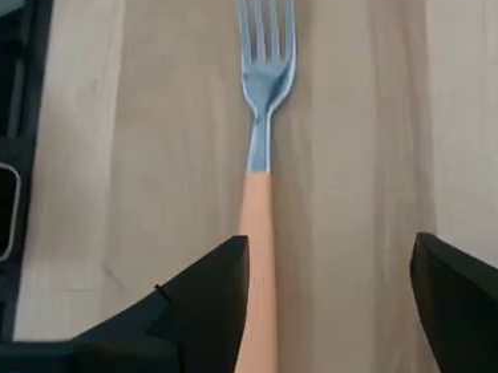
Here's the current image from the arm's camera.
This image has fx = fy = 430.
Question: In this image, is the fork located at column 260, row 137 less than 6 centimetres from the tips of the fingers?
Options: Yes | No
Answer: No

